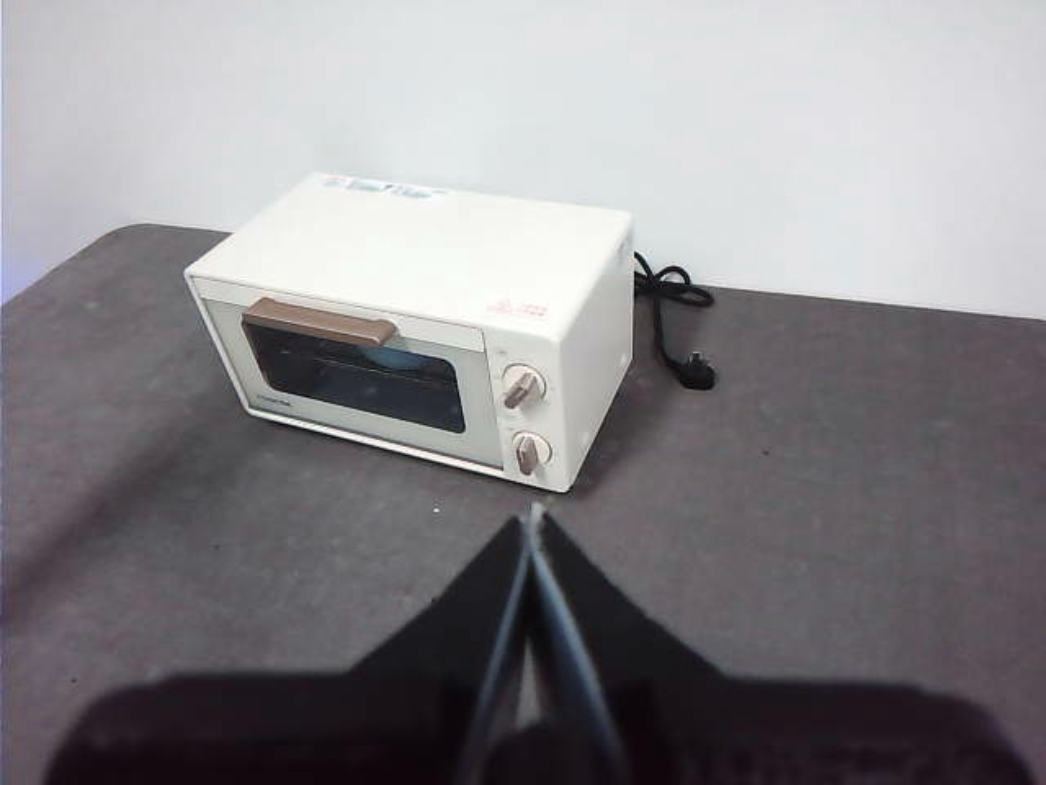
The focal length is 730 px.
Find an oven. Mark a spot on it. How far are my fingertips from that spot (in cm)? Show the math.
Where the fingertips would meet: at (535, 532), depth ≈ 13.4 cm
Oven: at (422, 324), depth ≈ 59.0 cm
Forward = object depth − fingertip depth = 59.0 − 13.4 = 45.6 cm
Right of the fingertips ≈ -9.1 cm
Down from the fingertips ≈ -7.9 cm
Distance = √(forward² + right² + down²) = √(45.6² + (-9.1)² + (-7.9)²) = 47.2 cm
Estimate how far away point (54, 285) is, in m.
1.038
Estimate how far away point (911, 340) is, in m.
0.838
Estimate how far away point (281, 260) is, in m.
0.655
